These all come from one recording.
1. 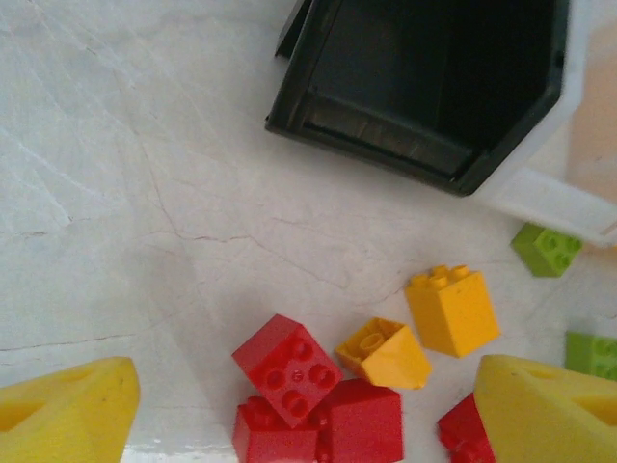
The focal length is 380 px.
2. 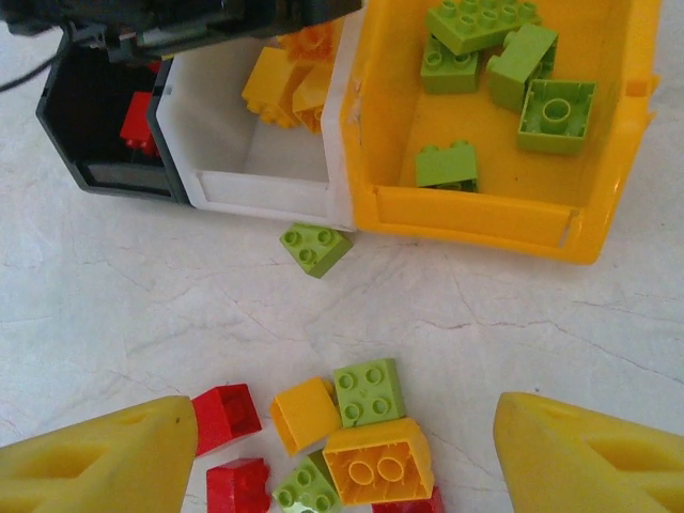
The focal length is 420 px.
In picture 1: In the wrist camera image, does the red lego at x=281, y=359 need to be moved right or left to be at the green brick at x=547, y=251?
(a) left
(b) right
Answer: b
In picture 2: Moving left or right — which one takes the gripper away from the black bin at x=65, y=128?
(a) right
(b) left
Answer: a
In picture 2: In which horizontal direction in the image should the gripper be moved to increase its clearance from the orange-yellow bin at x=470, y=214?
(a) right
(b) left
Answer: b
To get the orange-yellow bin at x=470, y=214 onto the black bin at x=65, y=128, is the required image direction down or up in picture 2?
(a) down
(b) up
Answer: b
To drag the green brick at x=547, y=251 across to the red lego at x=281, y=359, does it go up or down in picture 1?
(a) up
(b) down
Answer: b
